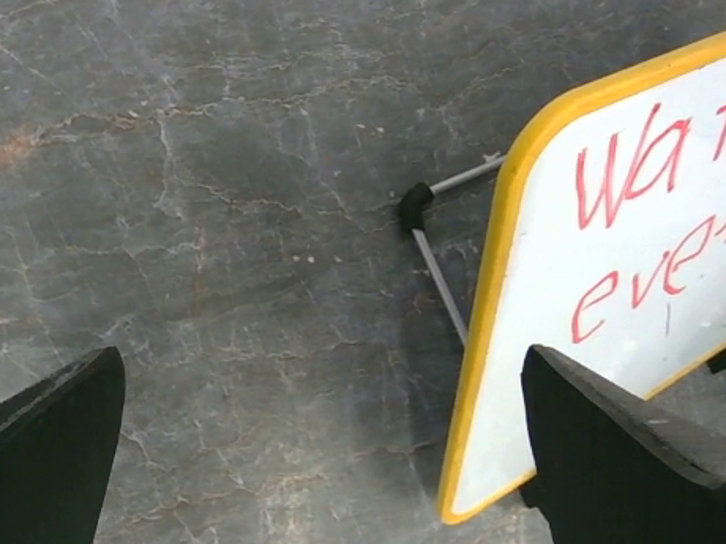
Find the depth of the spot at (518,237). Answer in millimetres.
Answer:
Approx. 187mm.
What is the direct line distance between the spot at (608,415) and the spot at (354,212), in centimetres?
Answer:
Approx. 23.6cm.
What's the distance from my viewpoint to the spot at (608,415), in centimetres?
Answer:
Approx. 10.7cm.
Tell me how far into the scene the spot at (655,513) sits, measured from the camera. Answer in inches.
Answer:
Approx. 3.6in.
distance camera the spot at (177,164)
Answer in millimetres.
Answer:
Approx. 302mm.
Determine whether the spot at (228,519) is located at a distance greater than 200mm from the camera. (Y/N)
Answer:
Y.
